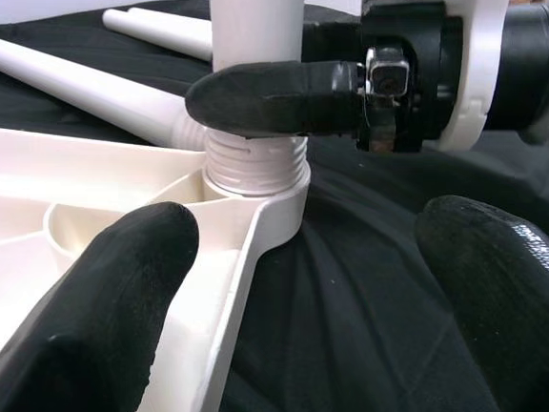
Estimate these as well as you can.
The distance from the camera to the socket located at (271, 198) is 191 mm.
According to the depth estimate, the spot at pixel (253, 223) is 180 mm from the camera.
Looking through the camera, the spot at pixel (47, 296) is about 65 mm away.
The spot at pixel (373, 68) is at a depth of 133 mm.
